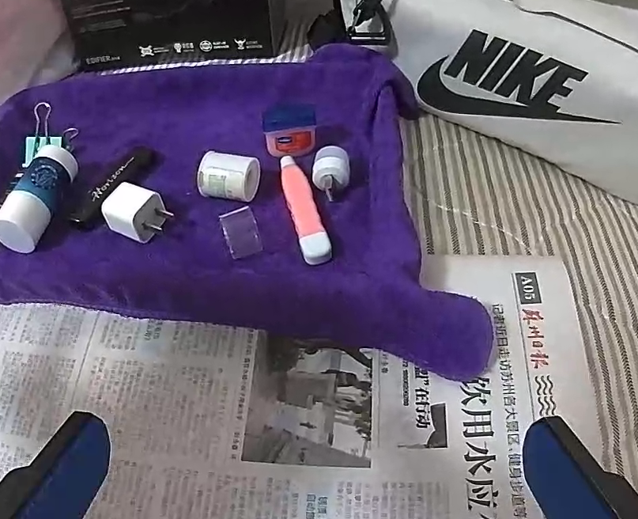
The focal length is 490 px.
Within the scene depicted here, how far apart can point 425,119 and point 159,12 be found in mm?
270

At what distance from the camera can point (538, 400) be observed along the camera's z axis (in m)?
0.22

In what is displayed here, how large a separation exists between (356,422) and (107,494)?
0.13m

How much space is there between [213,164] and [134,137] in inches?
4.58

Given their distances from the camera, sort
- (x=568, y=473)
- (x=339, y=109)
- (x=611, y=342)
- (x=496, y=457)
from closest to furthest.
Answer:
(x=568, y=473), (x=496, y=457), (x=611, y=342), (x=339, y=109)

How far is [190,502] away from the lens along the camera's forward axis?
0.649 feet

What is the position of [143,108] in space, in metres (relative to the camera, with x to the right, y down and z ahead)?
(-0.148, -0.128, 0.377)

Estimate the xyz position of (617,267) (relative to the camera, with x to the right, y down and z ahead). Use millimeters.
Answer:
(195, 4, 274)

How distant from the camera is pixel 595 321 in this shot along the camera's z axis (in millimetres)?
249

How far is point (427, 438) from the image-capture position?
0.21 metres

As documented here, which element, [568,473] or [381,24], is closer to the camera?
[568,473]

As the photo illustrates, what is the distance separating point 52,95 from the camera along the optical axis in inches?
14.75

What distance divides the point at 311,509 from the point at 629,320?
0.698ft

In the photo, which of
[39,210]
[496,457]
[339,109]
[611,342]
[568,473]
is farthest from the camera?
[339,109]

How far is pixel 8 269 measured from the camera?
0.815ft

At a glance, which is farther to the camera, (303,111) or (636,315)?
(303,111)

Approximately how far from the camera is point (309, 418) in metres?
0.22

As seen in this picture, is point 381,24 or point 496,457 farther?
point 381,24

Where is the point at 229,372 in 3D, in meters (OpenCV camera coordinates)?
(-0.046, 0.058, 0.242)

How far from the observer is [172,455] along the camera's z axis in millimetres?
213

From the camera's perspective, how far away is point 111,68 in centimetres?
45.1

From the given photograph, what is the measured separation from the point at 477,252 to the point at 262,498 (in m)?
0.18

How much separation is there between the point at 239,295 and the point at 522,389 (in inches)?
5.92
